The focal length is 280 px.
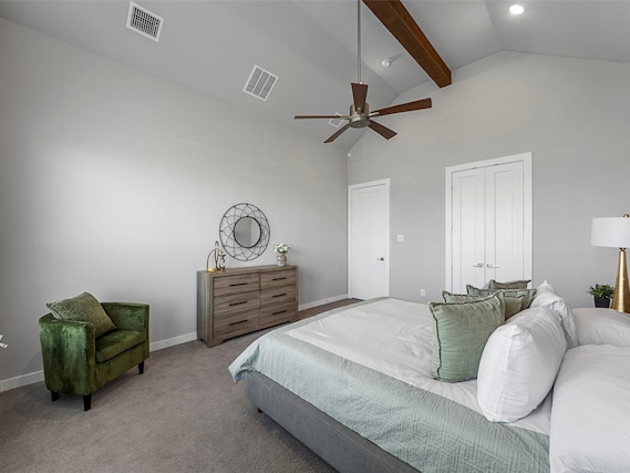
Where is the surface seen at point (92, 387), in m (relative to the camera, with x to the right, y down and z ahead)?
(-1.67, 1.13, 2.09)

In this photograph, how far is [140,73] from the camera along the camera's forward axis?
10.2ft

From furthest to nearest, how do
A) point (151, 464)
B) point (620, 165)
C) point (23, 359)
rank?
point (620, 165)
point (23, 359)
point (151, 464)

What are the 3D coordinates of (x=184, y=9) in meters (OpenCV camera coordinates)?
(-1.26, -2.19, 2.71)

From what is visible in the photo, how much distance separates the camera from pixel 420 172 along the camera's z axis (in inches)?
183

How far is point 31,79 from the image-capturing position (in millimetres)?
2474

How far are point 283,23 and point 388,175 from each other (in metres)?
2.83

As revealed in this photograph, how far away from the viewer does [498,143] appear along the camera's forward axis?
3901mm

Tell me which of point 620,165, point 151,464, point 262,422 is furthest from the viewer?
point 620,165

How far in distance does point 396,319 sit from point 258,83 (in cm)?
334

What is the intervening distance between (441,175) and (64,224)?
474cm

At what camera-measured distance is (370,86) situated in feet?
14.5

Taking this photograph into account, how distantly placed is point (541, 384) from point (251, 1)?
3.68 m

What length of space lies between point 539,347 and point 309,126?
4422 mm

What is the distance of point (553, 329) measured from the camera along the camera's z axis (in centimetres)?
133

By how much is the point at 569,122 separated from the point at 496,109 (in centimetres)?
82

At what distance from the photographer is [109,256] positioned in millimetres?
2901

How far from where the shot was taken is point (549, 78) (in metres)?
3.49

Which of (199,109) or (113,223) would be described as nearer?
(113,223)

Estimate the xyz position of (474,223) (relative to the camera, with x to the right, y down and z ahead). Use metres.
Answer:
(2.28, -0.19, 4.14)

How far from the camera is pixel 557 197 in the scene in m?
3.49

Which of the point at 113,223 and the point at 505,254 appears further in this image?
the point at 505,254

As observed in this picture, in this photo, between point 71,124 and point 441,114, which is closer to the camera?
point 71,124
